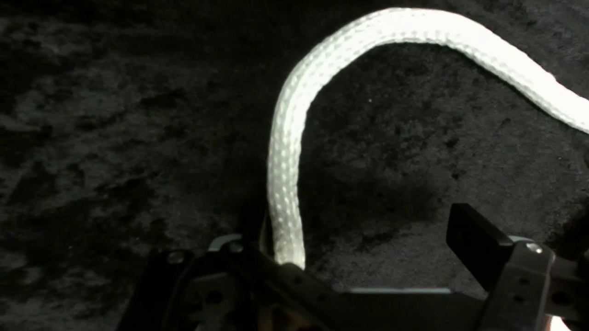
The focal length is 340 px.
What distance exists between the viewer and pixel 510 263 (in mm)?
100

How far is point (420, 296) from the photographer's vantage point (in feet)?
0.31

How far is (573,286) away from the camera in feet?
0.36

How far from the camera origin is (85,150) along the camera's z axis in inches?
5.39

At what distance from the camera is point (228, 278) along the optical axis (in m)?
0.11

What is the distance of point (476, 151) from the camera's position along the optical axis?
175mm

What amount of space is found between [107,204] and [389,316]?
12.1cm

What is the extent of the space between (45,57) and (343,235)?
0.15 m

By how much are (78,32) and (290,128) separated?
0.09 metres

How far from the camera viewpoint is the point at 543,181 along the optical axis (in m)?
0.19

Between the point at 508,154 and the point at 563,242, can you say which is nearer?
the point at 508,154

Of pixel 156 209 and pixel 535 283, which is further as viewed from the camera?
pixel 156 209

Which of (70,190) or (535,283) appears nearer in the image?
(535,283)

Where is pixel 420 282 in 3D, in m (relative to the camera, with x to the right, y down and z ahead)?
(0.069, 0.064, 0.186)

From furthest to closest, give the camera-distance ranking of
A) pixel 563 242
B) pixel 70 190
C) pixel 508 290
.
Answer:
pixel 563 242 → pixel 70 190 → pixel 508 290

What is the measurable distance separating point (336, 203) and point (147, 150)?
0.09 metres

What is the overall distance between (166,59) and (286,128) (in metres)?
0.06

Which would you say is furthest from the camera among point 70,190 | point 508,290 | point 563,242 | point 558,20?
point 563,242

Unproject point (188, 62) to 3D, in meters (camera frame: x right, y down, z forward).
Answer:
(-0.044, -0.043, 0.137)

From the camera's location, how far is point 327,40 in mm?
145

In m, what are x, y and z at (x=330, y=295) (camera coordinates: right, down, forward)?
(0.009, 0.033, 0.085)

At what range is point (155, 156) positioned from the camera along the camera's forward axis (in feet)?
0.47

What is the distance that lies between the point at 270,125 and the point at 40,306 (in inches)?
5.01
